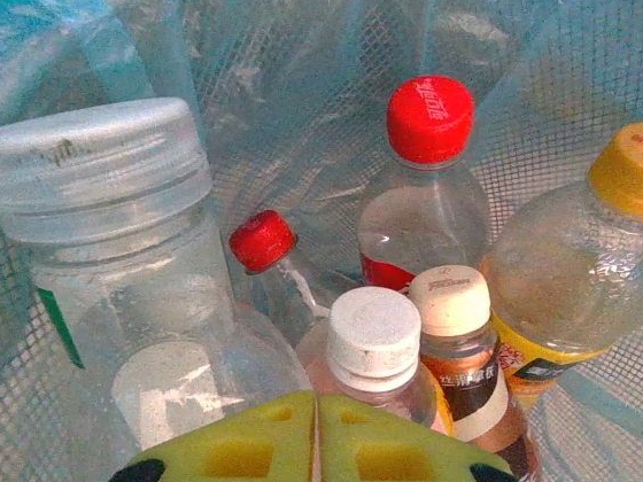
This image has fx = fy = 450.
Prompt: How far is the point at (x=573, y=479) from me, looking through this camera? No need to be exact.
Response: The camera is 9 in from the point at (x=573, y=479).

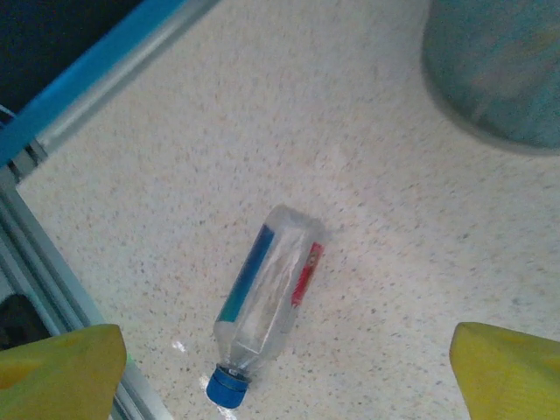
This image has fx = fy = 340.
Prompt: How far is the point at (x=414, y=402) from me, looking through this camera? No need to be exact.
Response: The camera is 11 in from the point at (x=414, y=402).

